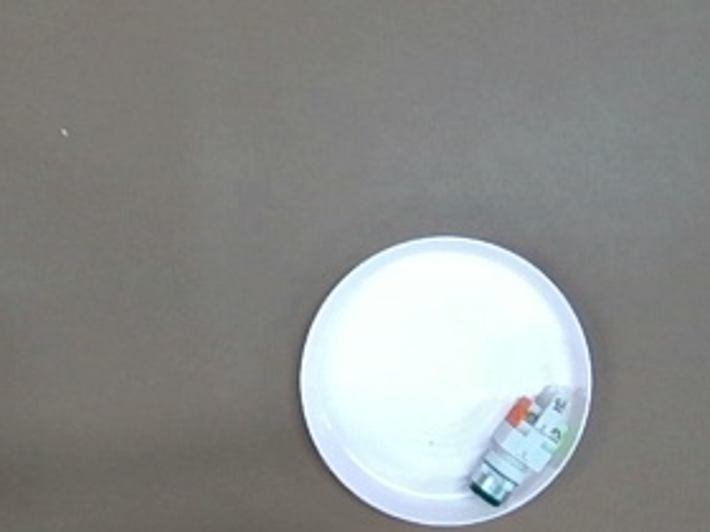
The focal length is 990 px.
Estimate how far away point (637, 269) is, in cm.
63.4
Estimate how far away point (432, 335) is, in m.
0.637
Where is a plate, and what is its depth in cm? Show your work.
Location: (439, 330)
Edge pixels: (381, 510), (509, 254)
Size in pixels = √((509 − 381)² + (510 − 254)²) = 286 px
Actual size ≈ 18.4 cm
Distance = focal length × actual size / size in pixels = 990 × 18.4 / 286 = 63.7 cm
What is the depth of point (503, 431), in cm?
62.2
